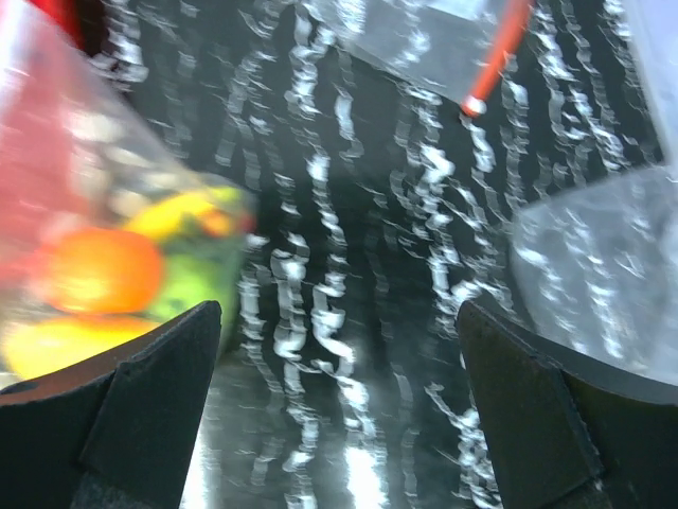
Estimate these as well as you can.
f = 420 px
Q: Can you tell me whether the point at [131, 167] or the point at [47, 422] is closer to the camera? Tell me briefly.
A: The point at [47, 422], I think.
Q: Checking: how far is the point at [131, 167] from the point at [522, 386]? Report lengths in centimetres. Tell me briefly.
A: Just about 38.9 cm.
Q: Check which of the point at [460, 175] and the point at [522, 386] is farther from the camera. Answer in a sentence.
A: It's the point at [460, 175].
